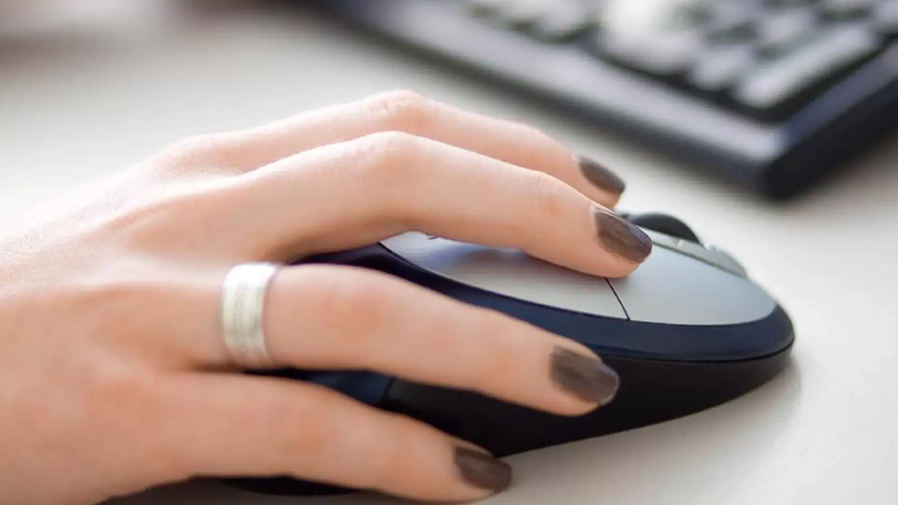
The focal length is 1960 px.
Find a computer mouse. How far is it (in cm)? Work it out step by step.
Location: (617, 318)
Endpoints: (273, 373), (785, 314)
Apparent span = sqrt((785 - 273)^2 + (373 - 314)^2) = 515 px
True span: about 10.1 cm
Distance = focal length * true span / apparent span = 1960 * 10.1 / 515 = 38.4 cm
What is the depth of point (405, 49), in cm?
54.5
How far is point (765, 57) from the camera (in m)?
0.461
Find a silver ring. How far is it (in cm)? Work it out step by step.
Location: (246, 314)
Endpoints: (245, 367), (247, 262)
Apparent span = sqrt((247 - 245)^2 + (367 - 262)^2) = 105 px
True span: about 2.0 cm
Distance = focal length * true span / apparent span = 1960 * 2.0 / 105 = 37.3 cm
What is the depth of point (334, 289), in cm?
37.5
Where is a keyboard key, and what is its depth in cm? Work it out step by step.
Location: (806, 65)
Endpoints: (736, 99), (874, 33)
Apparent span = sqrt((874 - 736)^2 + (99 - 33)^2) = 153 px
True span: about 3.5 cm
Distance = focal length * true span / apparent span = 1960 * 3.5 / 153 = 44.8 cm
